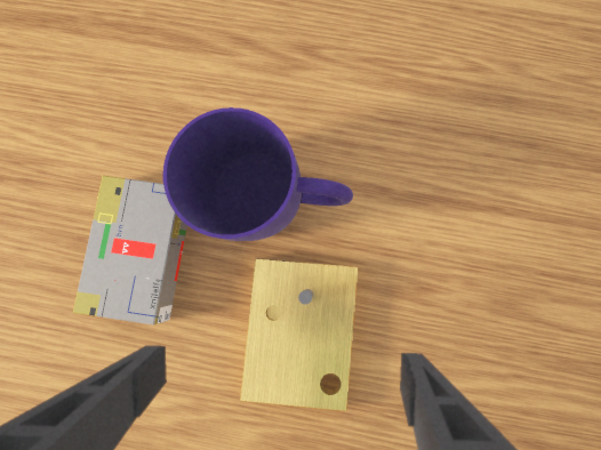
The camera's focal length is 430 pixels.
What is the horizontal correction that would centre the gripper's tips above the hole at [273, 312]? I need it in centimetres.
around 3.2 centimeters

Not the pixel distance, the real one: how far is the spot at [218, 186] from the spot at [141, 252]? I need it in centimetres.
around 7.3 centimeters

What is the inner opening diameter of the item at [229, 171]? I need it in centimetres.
around 7.3 centimeters

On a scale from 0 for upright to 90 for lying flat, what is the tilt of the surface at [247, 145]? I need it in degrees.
around 6°

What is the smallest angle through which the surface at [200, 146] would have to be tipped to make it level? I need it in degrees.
around 89°

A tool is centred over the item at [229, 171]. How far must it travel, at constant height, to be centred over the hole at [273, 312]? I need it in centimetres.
around 8.9 centimeters

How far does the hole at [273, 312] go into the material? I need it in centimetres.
around 0.6 centimeters

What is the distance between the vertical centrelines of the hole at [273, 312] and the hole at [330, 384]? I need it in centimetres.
around 6.4 centimeters

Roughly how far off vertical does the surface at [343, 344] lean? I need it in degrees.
around 90°

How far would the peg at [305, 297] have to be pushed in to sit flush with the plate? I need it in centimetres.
around 2.0 centimeters

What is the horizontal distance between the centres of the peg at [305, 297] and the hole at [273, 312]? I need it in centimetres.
around 2.7 centimeters

